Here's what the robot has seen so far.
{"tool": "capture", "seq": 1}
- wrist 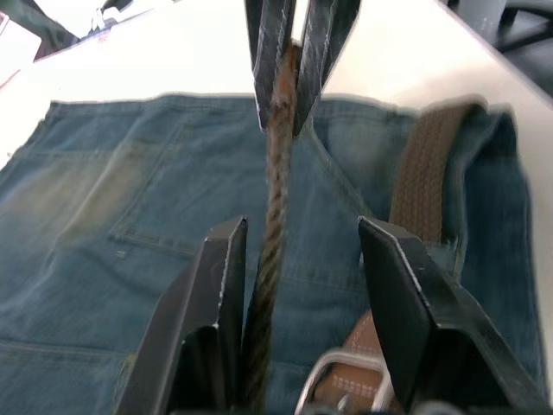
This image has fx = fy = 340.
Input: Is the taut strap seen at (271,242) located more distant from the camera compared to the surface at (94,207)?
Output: no
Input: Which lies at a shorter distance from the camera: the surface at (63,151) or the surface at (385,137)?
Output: The surface at (385,137) is the nearer one.
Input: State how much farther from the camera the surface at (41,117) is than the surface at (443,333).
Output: Estimated 39.9 cm.
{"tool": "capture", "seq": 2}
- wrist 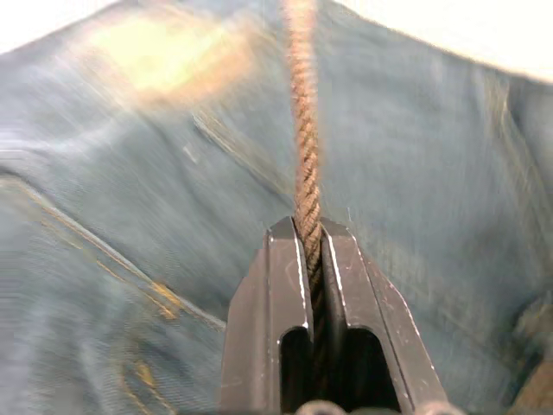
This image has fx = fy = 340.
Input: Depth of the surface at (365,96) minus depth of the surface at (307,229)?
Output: Looks like 14.0 cm.
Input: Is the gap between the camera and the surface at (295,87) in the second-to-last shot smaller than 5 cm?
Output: no
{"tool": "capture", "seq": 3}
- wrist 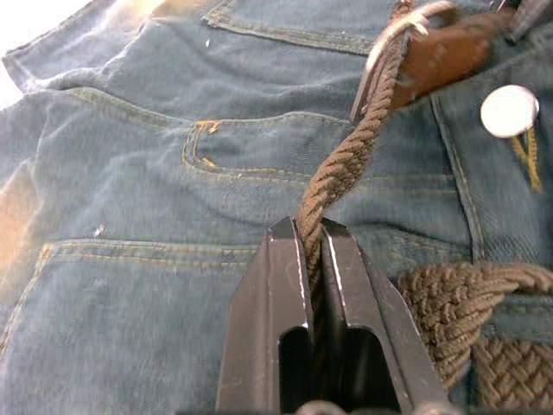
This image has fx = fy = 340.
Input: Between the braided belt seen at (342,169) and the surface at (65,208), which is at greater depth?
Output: My answer is the surface at (65,208).
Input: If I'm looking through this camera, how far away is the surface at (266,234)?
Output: Close to 7.9 cm.
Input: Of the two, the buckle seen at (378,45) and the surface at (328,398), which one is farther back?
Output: The buckle seen at (378,45).
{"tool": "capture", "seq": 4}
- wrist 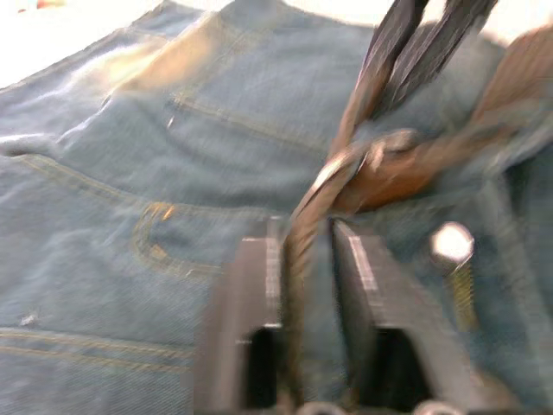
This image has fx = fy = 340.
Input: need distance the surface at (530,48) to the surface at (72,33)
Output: Roughly 51.0 cm in a straight line.
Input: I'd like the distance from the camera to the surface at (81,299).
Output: The camera is 16.4 cm from the surface at (81,299).
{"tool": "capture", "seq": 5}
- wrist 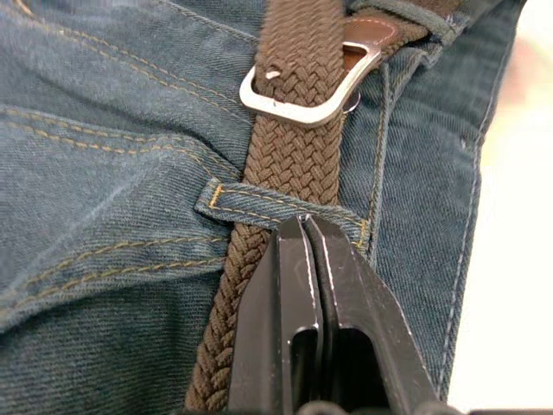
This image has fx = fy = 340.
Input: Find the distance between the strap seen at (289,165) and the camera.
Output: That's 10.4 cm.
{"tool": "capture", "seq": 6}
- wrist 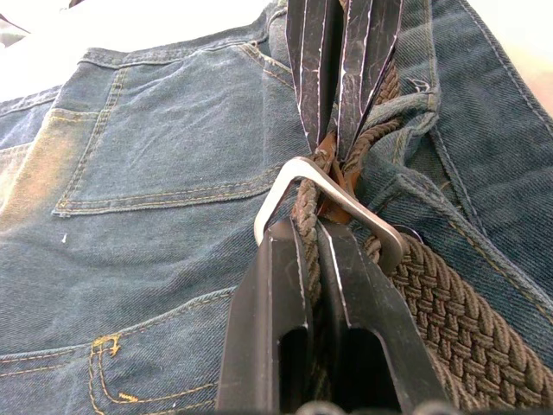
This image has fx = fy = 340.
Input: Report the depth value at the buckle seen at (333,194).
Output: Roughly 8.7 cm.
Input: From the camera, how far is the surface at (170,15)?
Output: I'd estimate 34.0 cm.
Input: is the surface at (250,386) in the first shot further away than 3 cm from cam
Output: yes
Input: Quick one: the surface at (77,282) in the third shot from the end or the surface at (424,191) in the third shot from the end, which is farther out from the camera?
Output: The surface at (77,282) in the third shot from the end is the farther one.
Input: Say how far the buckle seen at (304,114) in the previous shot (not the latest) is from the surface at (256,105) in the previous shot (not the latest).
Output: Best guess: 1.6 cm.
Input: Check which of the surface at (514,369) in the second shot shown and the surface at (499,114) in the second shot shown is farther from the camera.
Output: That's the surface at (499,114) in the second shot shown.
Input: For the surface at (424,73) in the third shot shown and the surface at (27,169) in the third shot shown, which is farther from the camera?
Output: The farther one is the surface at (27,169) in the third shot shown.
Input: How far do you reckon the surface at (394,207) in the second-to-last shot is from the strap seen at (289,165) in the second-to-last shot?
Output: Just about 3.6 cm.
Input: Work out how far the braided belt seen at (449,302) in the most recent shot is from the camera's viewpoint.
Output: The braided belt seen at (449,302) in the most recent shot sits about 8.6 cm away.
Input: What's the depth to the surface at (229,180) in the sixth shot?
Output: The depth is 19.6 cm.
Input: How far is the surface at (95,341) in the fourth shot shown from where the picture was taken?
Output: Estimated at 15.1 cm.
